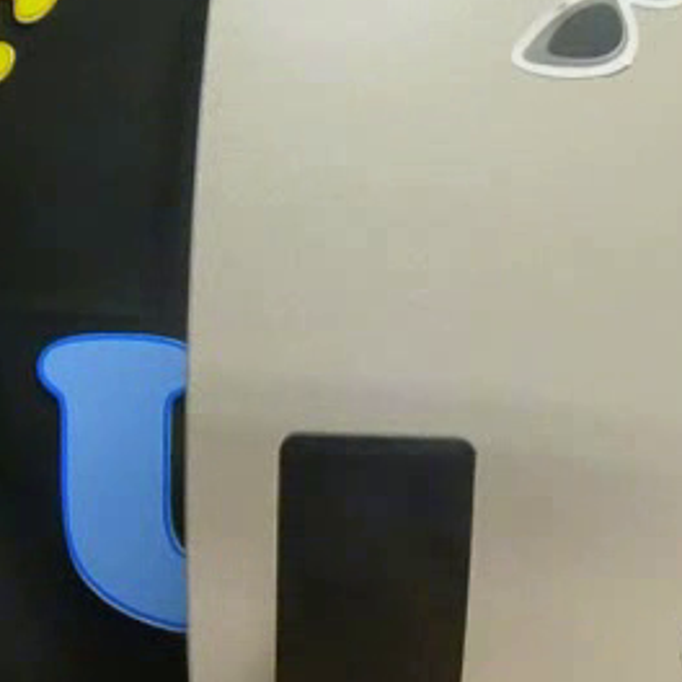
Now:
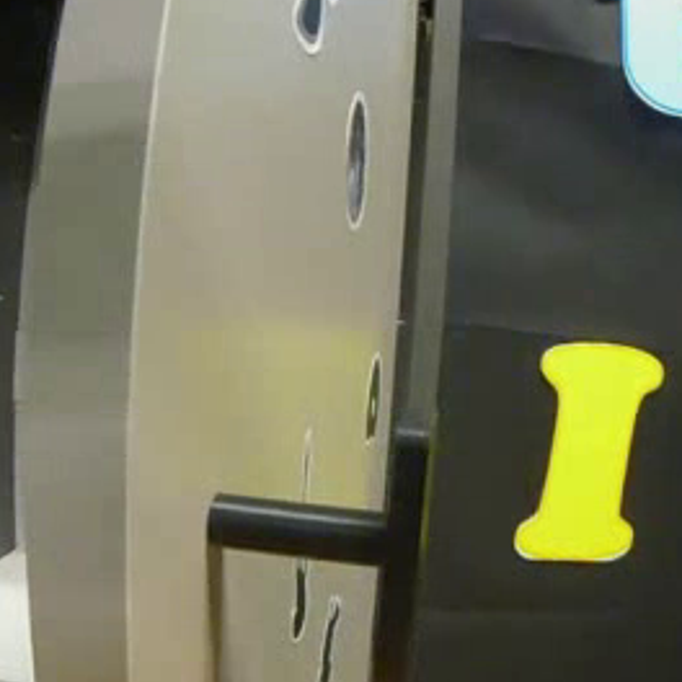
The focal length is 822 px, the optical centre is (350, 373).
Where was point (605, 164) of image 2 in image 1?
out of view
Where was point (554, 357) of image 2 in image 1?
out of view
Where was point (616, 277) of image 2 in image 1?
out of view
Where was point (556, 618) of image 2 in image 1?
out of view
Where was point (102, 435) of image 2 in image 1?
moved
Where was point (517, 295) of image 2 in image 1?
out of view
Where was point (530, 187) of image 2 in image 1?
out of view
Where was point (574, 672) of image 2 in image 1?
out of view
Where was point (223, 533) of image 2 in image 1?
moved
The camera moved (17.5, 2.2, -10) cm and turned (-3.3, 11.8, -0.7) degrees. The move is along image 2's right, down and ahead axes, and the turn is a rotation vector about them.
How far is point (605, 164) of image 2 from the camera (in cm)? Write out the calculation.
In image 1: out of view, so can't triangulate
Depth ~ 94.6 cm
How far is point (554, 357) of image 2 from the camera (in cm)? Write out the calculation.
In image 1: out of view, so can't triangulate
Depth ~ 95.6 cm
